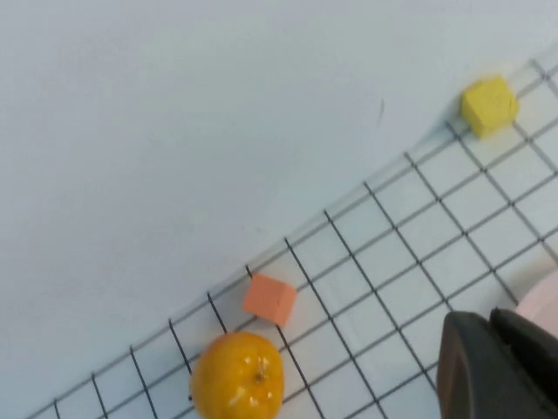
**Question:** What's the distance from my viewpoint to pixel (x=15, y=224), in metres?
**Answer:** approx. 0.336 m

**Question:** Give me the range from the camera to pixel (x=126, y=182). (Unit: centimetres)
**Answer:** approx. 35.7 cm

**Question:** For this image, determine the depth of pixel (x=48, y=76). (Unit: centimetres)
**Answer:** approx. 26.8 cm

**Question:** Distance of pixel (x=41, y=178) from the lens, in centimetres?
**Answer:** approx. 31.8 cm

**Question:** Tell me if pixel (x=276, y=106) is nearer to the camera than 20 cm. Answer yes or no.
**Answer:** no

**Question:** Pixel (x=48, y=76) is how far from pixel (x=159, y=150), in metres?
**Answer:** approx. 0.093 m

